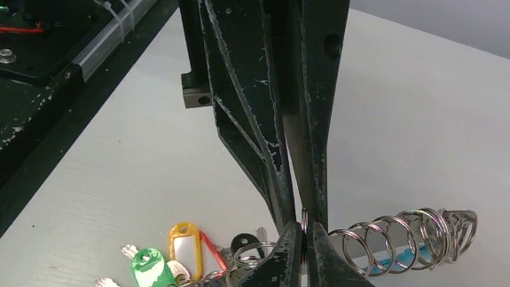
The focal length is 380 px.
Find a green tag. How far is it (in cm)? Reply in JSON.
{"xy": [153, 275], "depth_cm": 25.0}
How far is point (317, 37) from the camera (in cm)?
14.3
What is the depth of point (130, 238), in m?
0.271
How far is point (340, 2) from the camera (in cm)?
14.0
